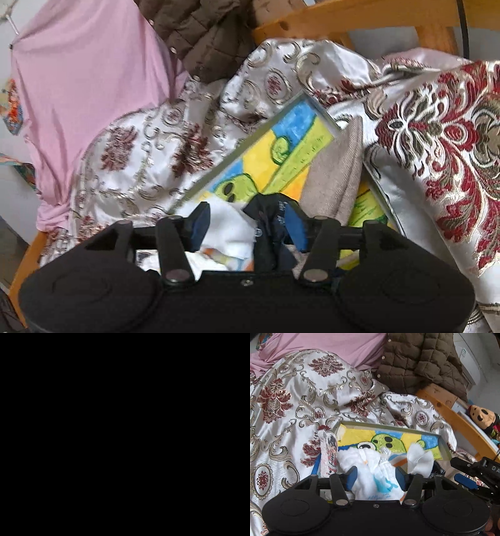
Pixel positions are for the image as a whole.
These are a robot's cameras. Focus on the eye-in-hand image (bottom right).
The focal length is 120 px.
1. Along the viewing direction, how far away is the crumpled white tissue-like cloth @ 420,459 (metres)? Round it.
0.21 metres from the camera.
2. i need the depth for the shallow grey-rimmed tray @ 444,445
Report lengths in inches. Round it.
14 inches.
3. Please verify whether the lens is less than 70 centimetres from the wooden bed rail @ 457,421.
Yes.
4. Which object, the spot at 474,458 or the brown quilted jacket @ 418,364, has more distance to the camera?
The brown quilted jacket @ 418,364 is the farther one.
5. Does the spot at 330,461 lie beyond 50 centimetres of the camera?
No.
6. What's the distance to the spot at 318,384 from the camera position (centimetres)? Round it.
I'd estimate 38 centimetres.
